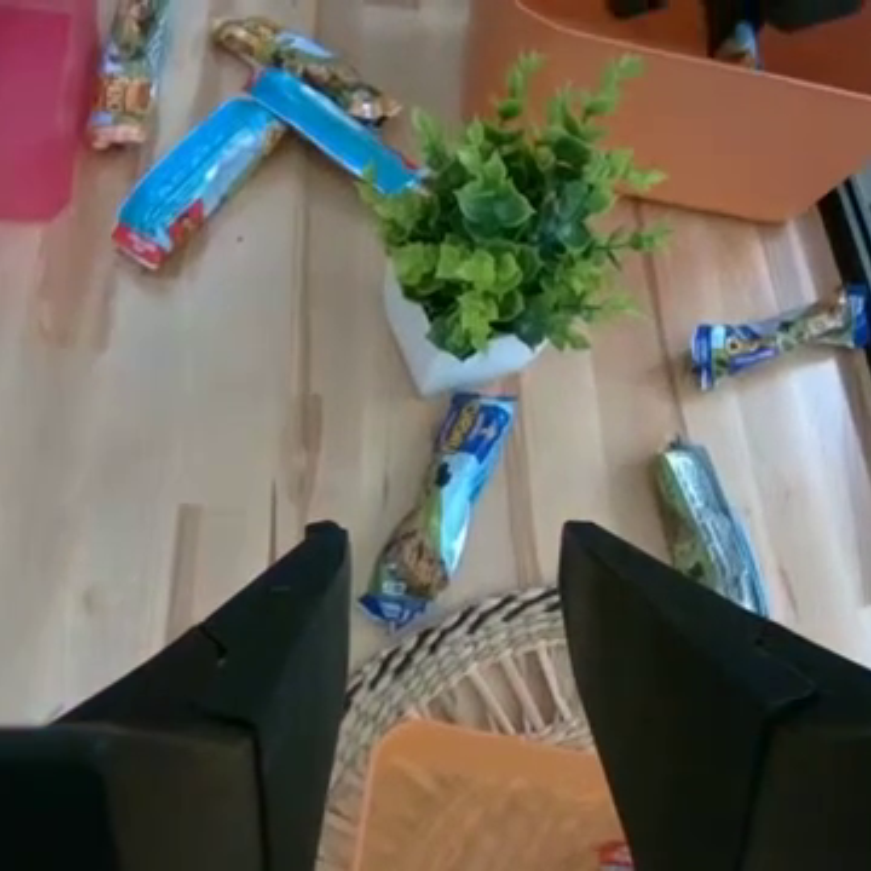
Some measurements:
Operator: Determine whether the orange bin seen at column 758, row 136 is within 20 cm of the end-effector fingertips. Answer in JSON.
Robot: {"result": false}
